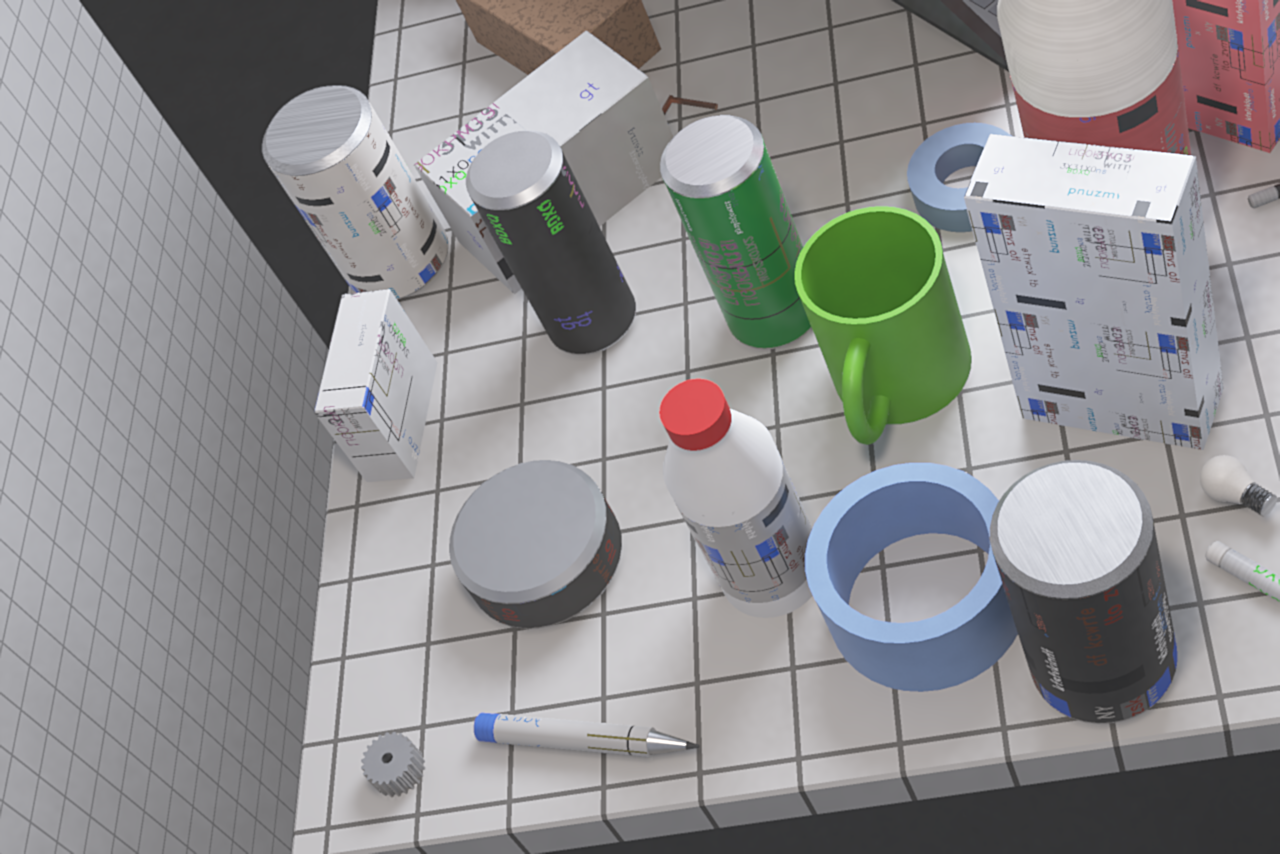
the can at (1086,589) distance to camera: 30.7 in
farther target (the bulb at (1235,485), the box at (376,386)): The box
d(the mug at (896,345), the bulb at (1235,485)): 6.7 in
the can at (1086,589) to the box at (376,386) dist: 16.6 in
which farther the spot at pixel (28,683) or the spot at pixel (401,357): The spot at pixel (28,683)
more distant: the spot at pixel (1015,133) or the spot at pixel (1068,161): The spot at pixel (1015,133)
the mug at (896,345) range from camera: 37.4 in
